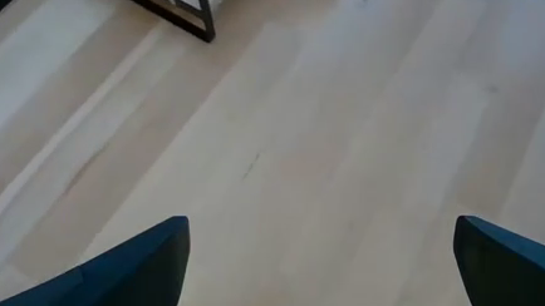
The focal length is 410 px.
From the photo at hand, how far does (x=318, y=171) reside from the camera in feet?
1.182

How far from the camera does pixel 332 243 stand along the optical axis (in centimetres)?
33.6

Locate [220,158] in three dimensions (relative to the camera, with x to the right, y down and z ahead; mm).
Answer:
(-46, 5, 364)

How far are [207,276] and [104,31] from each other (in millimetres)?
267

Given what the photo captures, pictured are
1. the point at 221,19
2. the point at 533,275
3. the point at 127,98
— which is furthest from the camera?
the point at 221,19

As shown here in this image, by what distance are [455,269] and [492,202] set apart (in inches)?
2.79

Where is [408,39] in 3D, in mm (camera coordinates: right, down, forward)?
(140, -116, 416)

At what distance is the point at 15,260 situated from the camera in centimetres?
32.9

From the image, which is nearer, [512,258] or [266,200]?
[512,258]

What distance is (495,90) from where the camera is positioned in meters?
0.393

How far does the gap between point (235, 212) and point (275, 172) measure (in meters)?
0.050

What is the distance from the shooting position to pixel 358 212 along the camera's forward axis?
1.134 feet

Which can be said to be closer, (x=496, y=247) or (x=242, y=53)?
(x=496, y=247)

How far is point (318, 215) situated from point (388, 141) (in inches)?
3.81

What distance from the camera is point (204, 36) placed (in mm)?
412

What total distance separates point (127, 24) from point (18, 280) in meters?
0.258

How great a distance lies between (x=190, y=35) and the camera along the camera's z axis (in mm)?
415

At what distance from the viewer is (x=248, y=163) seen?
0.362 meters

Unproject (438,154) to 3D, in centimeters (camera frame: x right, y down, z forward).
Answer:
(15.2, 0.2, 36.7)

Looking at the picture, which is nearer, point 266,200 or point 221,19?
point 266,200

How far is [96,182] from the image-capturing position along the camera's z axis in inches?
13.96

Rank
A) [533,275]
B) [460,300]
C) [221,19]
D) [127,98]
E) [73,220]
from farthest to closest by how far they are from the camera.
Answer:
[221,19] > [127,98] > [73,220] > [460,300] > [533,275]

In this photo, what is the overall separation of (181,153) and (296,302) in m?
0.162
